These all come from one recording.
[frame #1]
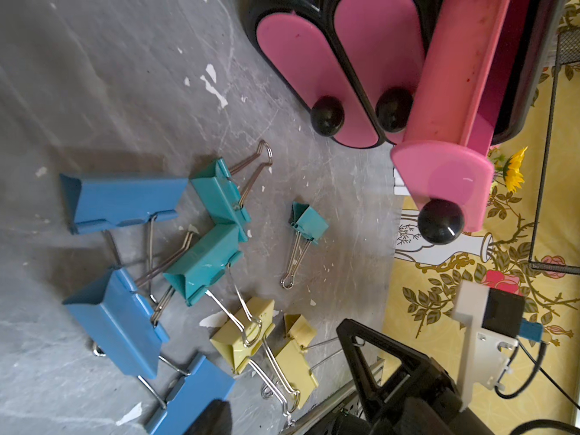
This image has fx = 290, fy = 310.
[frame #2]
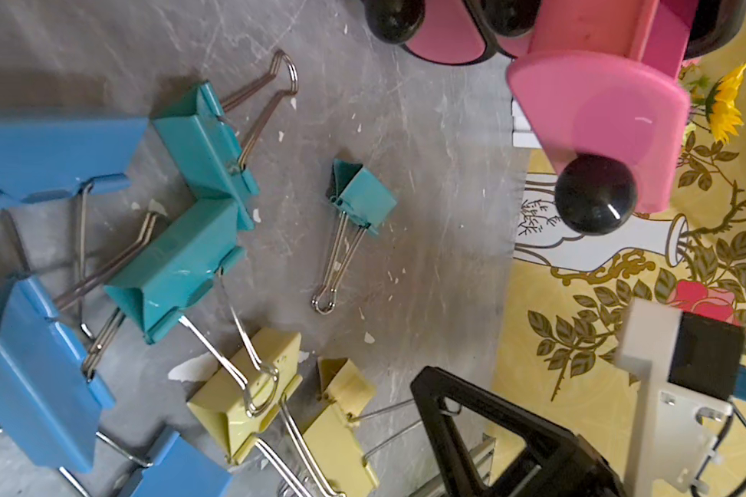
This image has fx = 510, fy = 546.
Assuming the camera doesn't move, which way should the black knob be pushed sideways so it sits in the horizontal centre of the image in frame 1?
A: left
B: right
A
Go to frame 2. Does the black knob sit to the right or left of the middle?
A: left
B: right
B
